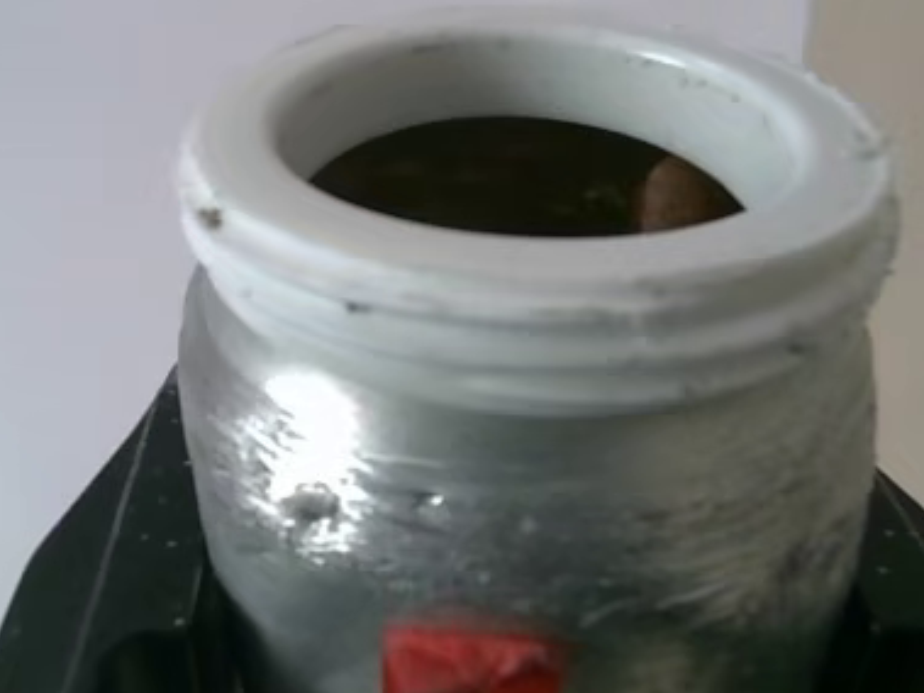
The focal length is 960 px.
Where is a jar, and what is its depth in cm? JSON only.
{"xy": [586, 442], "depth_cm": 5.3}
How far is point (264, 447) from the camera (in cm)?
5.7
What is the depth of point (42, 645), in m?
0.058
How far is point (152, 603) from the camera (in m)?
0.060
